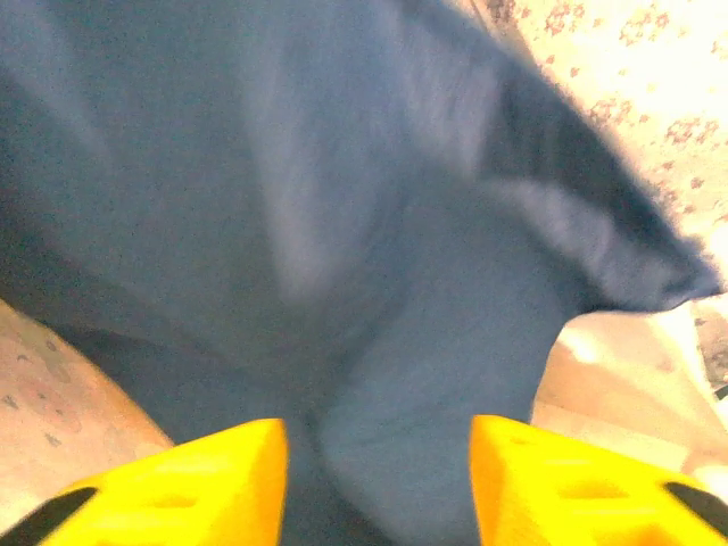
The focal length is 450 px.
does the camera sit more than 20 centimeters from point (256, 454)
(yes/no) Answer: No
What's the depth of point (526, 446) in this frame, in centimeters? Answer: About 7.5 centimeters from the camera.
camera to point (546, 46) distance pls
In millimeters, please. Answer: Point (546, 46) sits about 531 millimeters away.
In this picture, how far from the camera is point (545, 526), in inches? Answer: Its depth is about 2.2 inches.
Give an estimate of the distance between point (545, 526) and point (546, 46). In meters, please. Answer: I'd say 0.597 meters.
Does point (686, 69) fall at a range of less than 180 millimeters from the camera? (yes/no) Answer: No
